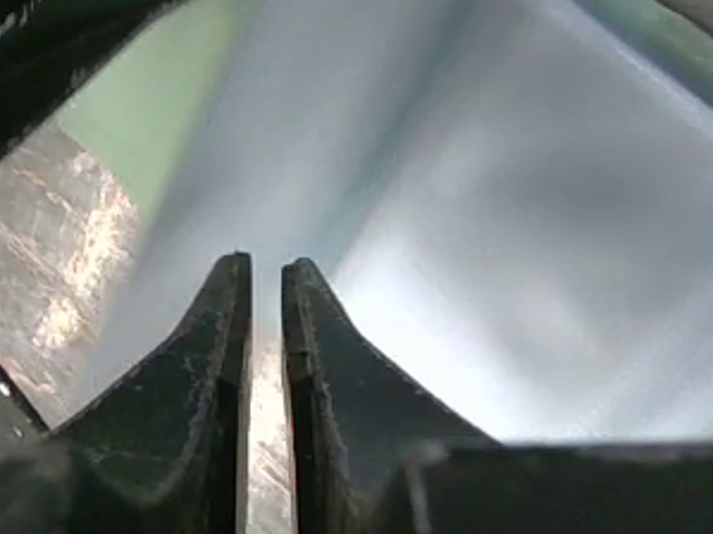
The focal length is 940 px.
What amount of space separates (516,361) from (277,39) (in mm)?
80

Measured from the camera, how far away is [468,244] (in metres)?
0.181

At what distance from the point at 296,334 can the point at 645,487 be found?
0.251 feet

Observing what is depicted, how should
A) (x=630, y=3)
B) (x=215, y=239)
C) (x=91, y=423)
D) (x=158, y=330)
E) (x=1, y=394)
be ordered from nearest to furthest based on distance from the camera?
(x=91, y=423)
(x=630, y=3)
(x=215, y=239)
(x=158, y=330)
(x=1, y=394)

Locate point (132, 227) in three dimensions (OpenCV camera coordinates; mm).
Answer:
(-57, -10, 233)

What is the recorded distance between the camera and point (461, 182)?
7.02 inches

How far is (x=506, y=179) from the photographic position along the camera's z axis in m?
0.173

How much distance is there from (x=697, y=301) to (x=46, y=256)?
17.2 centimetres

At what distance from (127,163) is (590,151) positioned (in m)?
0.117

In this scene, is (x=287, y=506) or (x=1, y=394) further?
(x=1, y=394)

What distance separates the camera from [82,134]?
23.4cm

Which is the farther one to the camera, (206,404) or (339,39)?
(339,39)

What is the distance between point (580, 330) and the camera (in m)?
0.175

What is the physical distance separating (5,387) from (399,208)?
0.161 m

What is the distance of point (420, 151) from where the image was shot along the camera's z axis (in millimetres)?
181

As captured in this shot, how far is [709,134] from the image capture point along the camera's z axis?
15.1cm

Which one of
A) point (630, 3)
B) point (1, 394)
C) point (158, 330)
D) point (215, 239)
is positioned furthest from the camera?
point (1, 394)

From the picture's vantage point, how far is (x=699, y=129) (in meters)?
0.152

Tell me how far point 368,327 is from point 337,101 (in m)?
0.049

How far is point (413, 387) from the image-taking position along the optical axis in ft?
0.314

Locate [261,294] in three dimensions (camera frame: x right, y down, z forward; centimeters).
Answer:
(-2.2, 0.6, 21.5)

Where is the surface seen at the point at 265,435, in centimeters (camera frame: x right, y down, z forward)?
(-2.2, 4.0, 22.8)

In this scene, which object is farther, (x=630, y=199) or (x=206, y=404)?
(x=630, y=199)
